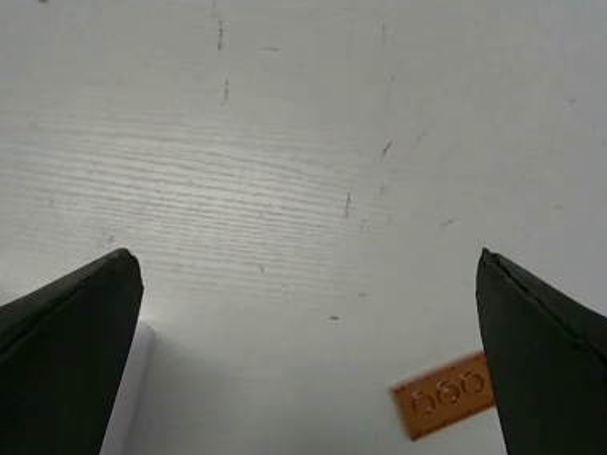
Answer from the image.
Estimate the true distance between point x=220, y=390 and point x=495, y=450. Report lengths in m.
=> 0.169
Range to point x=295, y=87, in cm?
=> 39.5
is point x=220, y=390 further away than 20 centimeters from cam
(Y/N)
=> Y
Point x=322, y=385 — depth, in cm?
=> 37.6
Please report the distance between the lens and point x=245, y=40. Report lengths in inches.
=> 15.6
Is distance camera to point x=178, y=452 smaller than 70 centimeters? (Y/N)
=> Y
